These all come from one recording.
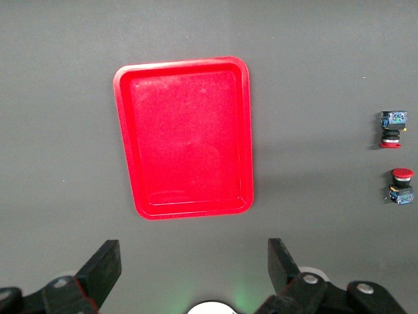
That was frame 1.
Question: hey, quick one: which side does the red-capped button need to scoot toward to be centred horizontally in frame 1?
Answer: Left

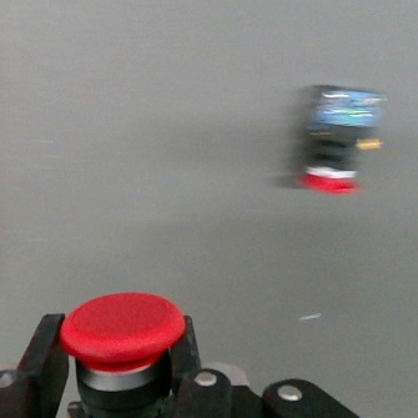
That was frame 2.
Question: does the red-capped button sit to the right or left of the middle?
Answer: Left

